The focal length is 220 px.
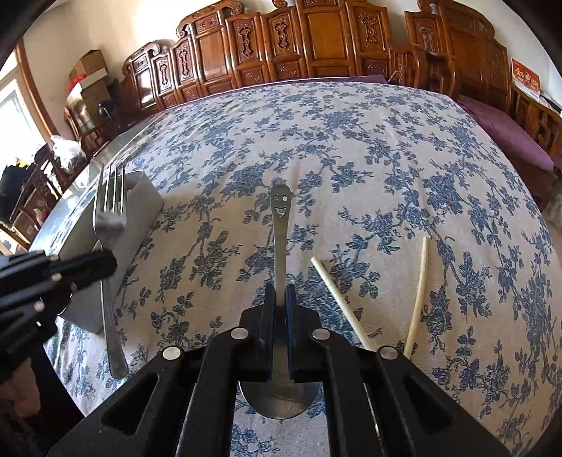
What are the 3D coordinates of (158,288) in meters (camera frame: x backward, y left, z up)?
(-0.179, 0.118, -0.056)

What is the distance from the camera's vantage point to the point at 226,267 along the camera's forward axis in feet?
0.594

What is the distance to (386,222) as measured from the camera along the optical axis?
7.00 inches

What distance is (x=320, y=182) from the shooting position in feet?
0.742

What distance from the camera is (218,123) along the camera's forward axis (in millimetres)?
415

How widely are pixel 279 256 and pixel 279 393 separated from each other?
78 mm

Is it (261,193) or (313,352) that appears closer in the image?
(313,352)

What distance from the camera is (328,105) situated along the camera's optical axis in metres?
0.371

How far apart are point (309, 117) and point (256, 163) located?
15.5 cm

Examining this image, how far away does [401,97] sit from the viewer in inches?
14.90

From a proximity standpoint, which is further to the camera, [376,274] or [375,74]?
[375,74]

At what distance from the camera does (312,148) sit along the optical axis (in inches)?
10.78

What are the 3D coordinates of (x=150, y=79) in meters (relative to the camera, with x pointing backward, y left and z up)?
(-1.187, 1.022, 1.197)

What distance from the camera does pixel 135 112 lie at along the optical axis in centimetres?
140.3

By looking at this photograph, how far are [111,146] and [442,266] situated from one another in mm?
1094

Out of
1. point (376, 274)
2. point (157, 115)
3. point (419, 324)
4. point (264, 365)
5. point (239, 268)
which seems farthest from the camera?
point (157, 115)

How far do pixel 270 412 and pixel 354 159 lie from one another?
0.256m

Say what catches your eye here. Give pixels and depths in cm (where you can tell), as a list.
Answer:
- cream tablecloth (350, 141): 27.1 cm
- steel spoon (279, 247): 13.2 cm
- purple cushion (506, 134)
